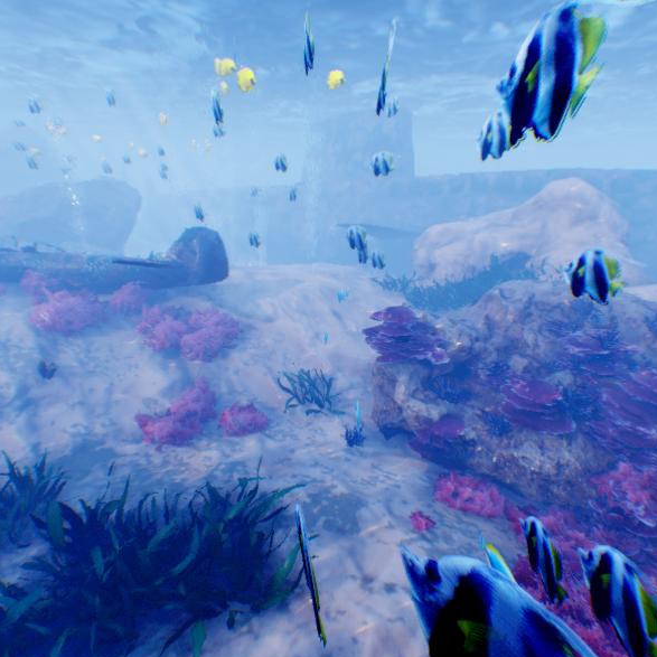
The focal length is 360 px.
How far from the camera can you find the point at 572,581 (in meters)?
4.09

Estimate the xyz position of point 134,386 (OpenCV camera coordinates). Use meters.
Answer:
(-5.14, 1.55, 9.32)

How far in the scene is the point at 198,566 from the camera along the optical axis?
4.72 m

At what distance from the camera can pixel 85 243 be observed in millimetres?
21061

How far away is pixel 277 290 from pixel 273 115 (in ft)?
104

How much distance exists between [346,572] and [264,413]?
17.5ft

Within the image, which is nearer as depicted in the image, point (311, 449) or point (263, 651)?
point (263, 651)

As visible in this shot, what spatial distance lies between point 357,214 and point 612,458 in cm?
2153

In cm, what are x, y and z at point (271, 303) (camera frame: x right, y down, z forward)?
(-201, -84, 1248)

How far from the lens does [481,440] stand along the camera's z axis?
7.22 meters

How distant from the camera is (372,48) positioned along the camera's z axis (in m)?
20.1

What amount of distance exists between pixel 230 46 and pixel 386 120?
11022 mm

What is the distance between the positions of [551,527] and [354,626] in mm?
3525

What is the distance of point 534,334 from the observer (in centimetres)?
876

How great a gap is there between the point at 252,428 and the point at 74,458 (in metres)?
3.67

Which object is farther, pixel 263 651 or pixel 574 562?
pixel 574 562

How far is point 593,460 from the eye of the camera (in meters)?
6.52

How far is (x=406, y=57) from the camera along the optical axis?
69.9ft

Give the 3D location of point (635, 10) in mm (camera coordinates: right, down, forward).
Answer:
(12910, -13376, 15877)

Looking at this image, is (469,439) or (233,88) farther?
(233,88)

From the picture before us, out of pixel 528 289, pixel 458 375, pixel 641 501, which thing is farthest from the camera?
pixel 528 289

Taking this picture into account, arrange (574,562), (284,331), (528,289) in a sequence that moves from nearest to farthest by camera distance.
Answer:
(574,562), (528,289), (284,331)

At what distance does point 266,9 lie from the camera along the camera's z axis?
15954 millimetres
